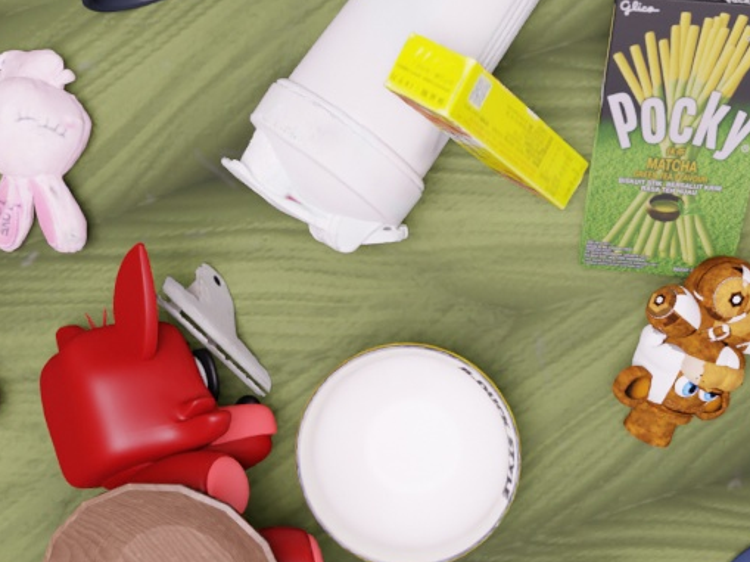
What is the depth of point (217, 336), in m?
0.713
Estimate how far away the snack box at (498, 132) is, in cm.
66.5
